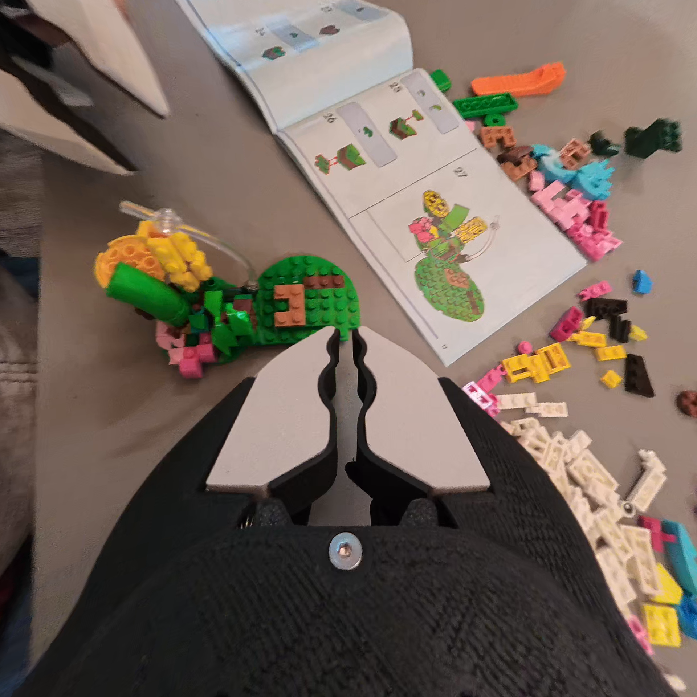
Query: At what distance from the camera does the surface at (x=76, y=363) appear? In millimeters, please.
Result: 158 mm.
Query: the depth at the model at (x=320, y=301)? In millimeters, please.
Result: 169 mm.
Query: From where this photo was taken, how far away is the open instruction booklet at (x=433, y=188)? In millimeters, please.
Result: 202 mm.
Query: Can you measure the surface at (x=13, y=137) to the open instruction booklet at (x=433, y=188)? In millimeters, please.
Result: 1529 mm.
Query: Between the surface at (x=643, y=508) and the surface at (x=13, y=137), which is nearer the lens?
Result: The surface at (x=643, y=508).
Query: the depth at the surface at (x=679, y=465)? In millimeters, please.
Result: 170 mm.
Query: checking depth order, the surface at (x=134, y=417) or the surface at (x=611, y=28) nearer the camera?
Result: The surface at (x=134, y=417).
